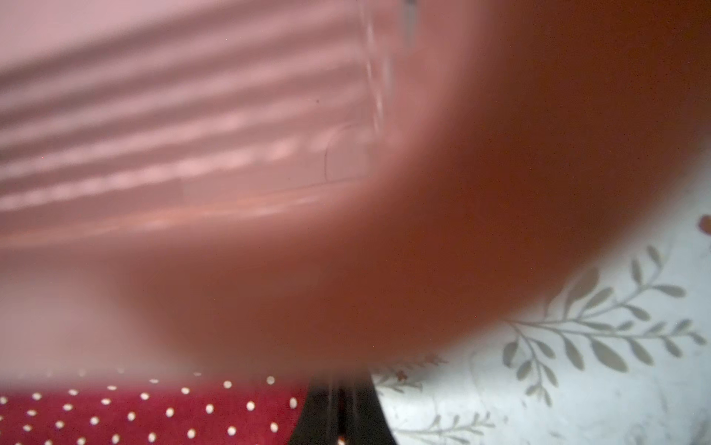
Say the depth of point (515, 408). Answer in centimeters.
approximately 8.9 cm
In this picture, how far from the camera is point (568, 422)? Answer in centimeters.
approximately 8.7 cm
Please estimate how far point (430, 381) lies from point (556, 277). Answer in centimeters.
approximately 5.7 cm
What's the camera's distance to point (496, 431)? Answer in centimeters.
approximately 9.1 cm
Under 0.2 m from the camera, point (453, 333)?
yes
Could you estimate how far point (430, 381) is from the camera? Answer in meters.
approximately 0.093 m
